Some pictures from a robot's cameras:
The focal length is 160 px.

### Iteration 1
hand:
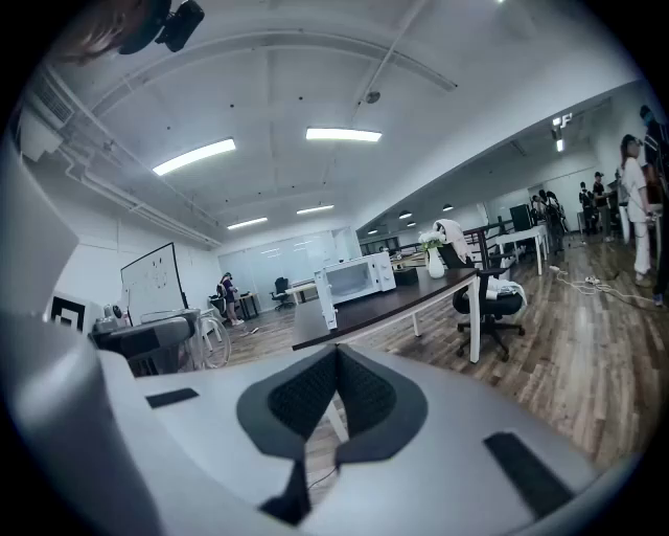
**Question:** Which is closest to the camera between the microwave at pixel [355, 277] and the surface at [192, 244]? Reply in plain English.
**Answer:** Going with the microwave at pixel [355, 277].


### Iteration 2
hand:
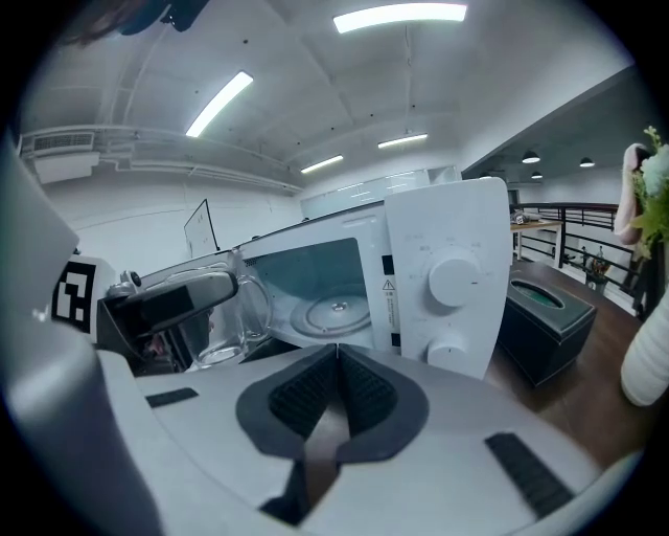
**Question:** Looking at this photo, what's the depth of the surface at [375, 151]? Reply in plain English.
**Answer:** Approximately 4.30 m.

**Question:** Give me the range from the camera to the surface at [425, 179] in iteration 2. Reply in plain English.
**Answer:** About 4.14 m.

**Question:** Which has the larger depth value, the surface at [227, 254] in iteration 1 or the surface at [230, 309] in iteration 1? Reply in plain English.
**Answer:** The surface at [227, 254] in iteration 1.

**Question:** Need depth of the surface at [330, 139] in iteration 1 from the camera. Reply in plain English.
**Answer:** I'd estimate 3.07 m.

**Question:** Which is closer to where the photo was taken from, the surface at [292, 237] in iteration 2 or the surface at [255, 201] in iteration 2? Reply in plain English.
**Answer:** Should be the surface at [292, 237] in iteration 2.

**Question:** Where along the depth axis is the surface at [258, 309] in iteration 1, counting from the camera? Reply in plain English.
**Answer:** 5.39 m from the camera.

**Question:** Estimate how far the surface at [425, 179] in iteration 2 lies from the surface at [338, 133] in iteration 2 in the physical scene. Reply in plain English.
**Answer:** They're about 2.97 m apart.

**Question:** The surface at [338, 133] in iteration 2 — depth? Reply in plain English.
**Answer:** That's 3.73 m.

